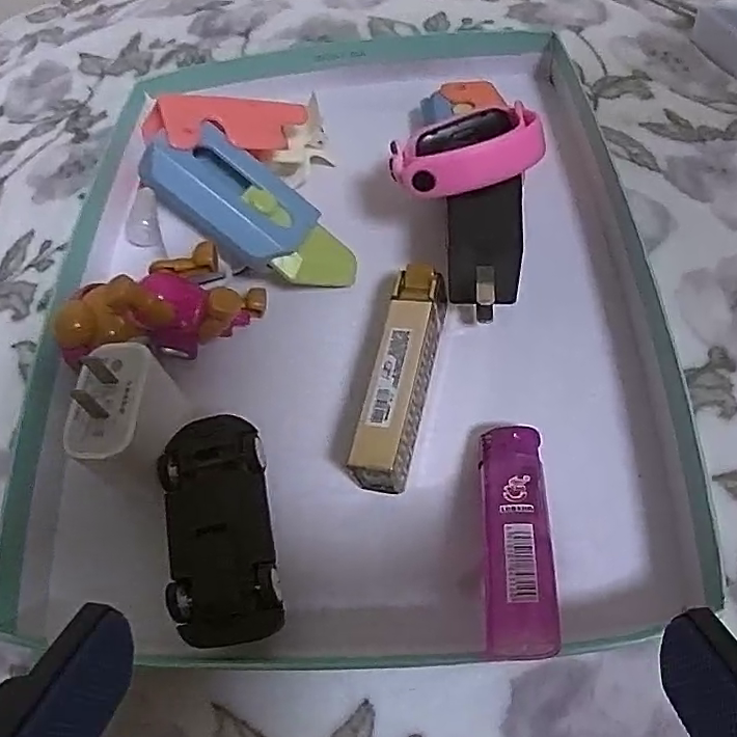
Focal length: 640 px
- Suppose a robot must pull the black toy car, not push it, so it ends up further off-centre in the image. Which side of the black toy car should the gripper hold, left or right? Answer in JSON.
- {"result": "left"}
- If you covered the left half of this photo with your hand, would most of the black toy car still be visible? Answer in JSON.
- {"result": "no"}
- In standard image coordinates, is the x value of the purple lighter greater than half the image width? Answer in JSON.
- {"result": "yes"}
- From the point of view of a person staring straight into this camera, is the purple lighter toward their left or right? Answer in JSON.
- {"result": "left"}
